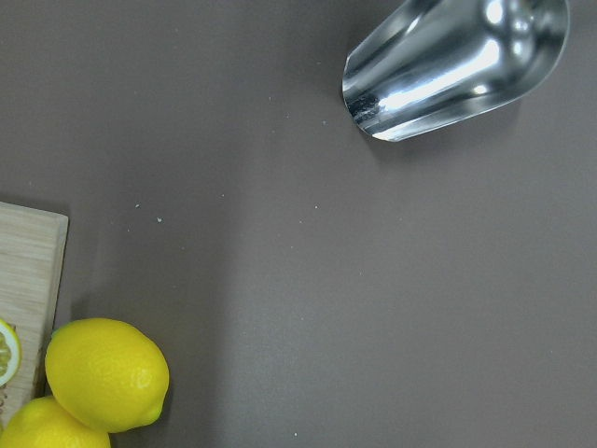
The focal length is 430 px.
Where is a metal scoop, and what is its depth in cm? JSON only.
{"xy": [444, 61], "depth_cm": 29.7}
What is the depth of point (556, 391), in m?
0.346
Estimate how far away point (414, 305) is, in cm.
33.8
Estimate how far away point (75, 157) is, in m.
0.324
